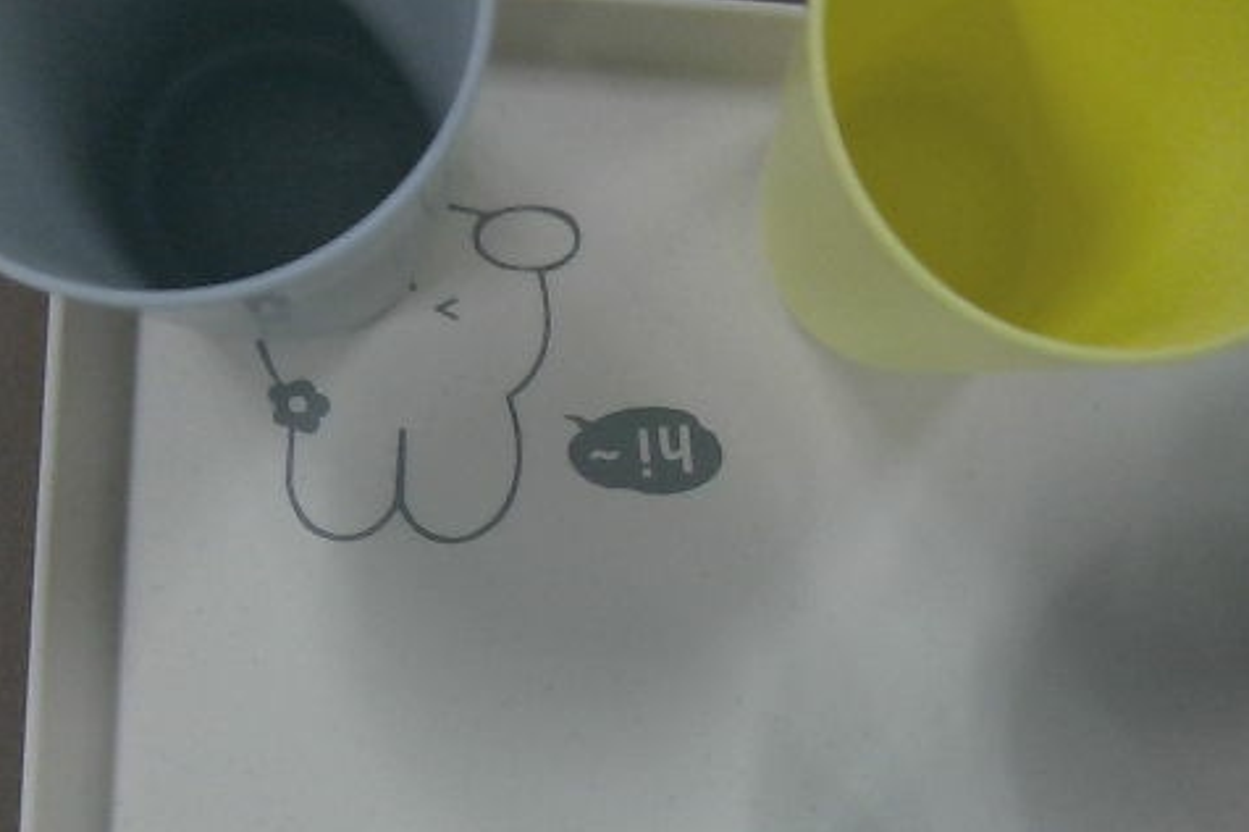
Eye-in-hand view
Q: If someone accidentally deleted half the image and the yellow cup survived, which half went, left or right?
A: Left
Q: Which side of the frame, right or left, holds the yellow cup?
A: Right
